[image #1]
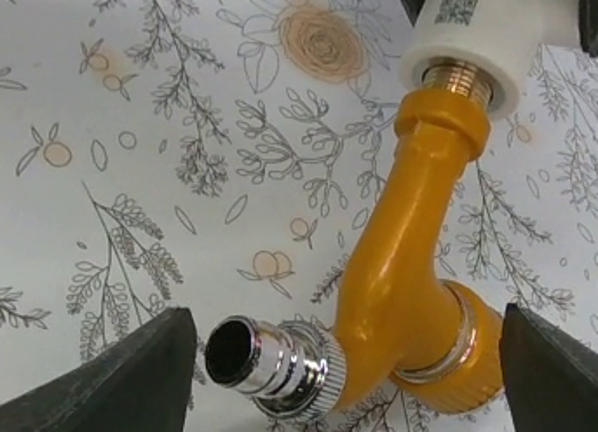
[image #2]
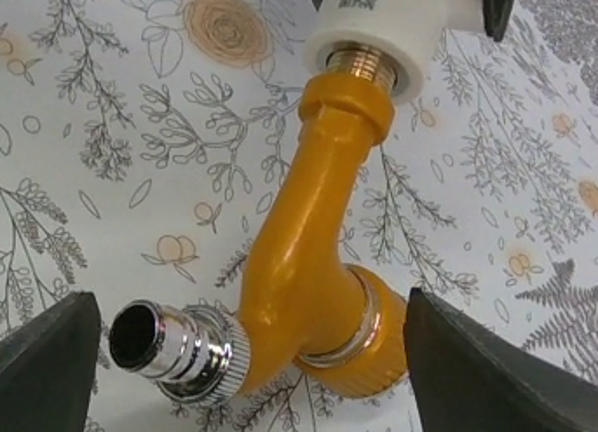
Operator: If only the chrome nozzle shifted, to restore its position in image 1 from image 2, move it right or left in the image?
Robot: right
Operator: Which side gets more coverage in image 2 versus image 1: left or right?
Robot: right
